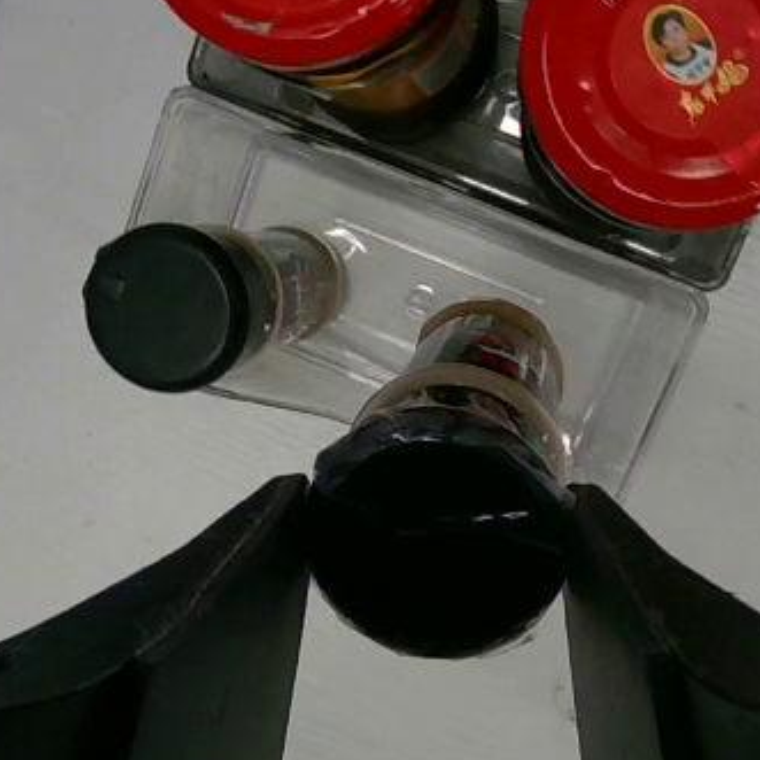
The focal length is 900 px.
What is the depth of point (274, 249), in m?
0.25
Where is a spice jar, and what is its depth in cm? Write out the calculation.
Location: (184, 301)
Endpoints: (213, 228), (213, 382)
Size in pixels = 382 - 228 = 154 px
Physical size ≈ 3.6 cm
Depth = focal length * physical size / size in pixels = 900 * 3.6 / 154 = 21.0 cm
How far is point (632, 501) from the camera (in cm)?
32.1
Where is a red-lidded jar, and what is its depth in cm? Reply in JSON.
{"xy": [699, 26], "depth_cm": 16.6}
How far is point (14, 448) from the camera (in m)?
0.33
